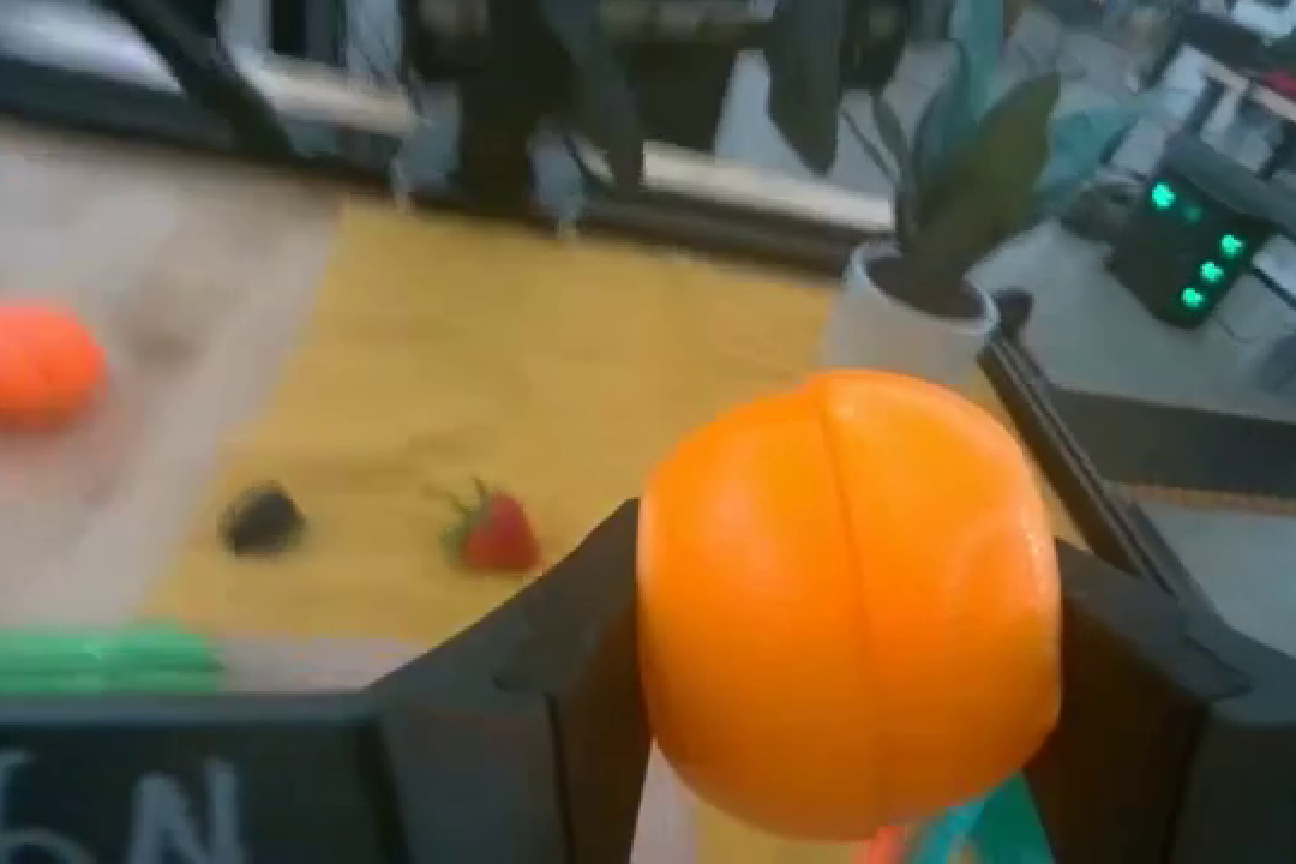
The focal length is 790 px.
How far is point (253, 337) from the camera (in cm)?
39.3
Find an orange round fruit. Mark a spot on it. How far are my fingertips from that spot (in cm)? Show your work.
Where the fingertips would meet: pixel (823, 561), depth ≈ 10.9 cm
Orange round fruit: pixel (848, 603), depth ≈ 7.5 cm
Ahead = object depth - fingertip depth = 7.5 - 10.9 = -3.4 cm
Right of the fingertips ≈ -0.1 cm
Down from the fingertips ≈ -0.2 cm
Straight-line distance = √(ahead² + right² + down²) = √((-3.4)² + (-0.1)² + (-0.2)²) = 3.4 cm
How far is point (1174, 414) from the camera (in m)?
2.583
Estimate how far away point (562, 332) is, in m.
0.470
